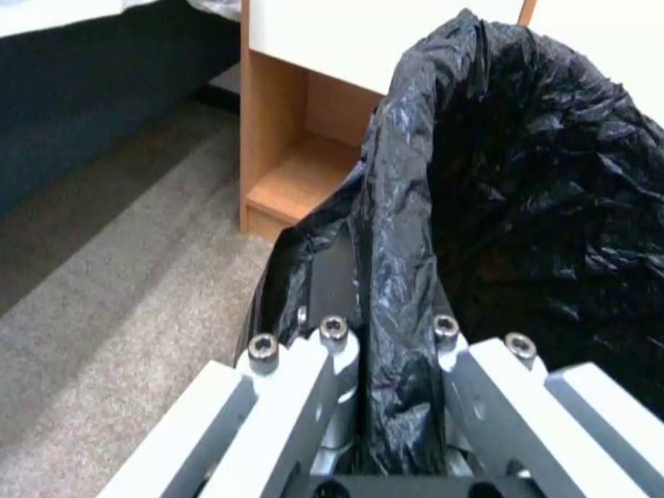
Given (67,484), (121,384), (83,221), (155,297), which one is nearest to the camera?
(67,484)

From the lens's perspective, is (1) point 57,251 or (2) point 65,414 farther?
(1) point 57,251

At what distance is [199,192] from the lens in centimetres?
77.8

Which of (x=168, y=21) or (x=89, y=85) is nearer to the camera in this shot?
(x=89, y=85)

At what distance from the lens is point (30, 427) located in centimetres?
43.6

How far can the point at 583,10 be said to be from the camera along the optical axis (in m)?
0.430

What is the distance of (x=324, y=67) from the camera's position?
1.740 ft

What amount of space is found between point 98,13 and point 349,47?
0.308 meters

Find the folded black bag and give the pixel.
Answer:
(392, 290)

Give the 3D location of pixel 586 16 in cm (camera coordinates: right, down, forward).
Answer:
(31.9, -21.8, 43.1)

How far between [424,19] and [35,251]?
0.694 m

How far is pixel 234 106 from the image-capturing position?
3.397ft

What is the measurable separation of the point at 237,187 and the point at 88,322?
365 mm

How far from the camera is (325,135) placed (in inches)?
35.03

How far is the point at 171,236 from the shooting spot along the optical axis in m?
0.680

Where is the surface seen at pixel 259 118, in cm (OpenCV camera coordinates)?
(-13.3, -18.1, 64.7)

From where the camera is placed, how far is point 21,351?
0.493 meters

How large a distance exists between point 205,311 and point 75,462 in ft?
0.728
